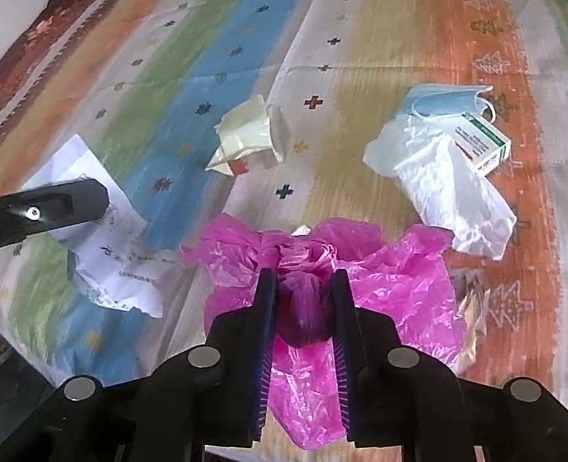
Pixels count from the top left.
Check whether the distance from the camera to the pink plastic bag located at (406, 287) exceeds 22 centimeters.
no
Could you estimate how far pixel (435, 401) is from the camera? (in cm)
7 centimeters
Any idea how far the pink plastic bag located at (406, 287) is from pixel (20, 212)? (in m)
0.15 meters
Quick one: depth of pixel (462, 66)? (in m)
0.39 meters
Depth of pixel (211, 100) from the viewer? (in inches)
19 inches
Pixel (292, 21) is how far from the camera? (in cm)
52 centimeters
